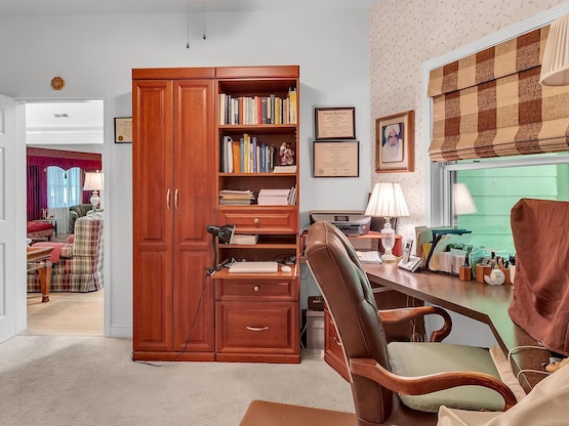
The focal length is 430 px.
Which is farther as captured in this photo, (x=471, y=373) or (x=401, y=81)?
(x=401, y=81)

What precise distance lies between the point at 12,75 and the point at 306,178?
2659 millimetres

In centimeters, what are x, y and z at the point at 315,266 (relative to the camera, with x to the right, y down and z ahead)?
(10, 17, 137)

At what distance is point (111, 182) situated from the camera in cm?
362

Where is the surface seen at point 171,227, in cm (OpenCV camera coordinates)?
(-83, 11, 315)

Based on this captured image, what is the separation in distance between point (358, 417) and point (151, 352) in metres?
2.10

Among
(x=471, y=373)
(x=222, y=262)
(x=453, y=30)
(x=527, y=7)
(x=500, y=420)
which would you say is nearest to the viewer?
(x=500, y=420)

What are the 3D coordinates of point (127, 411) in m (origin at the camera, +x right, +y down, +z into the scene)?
(-0.88, 1.12, 2.41)

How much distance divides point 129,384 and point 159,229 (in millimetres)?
1060

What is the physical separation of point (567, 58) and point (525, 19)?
111cm

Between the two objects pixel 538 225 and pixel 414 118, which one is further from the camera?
pixel 414 118

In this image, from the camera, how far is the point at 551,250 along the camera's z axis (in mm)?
1482

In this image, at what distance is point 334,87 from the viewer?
351 cm

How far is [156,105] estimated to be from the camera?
10.2ft

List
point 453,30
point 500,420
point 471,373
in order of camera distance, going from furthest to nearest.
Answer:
point 453,30
point 471,373
point 500,420

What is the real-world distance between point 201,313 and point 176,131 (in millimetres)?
1339

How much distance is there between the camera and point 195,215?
3.14 metres

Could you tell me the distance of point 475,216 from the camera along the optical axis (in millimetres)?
2717

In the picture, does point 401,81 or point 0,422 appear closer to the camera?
point 0,422

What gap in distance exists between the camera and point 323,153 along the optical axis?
351 cm

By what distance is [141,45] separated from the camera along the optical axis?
11.8ft

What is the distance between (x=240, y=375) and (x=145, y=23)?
9.46 feet

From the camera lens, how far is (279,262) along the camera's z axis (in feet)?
11.0
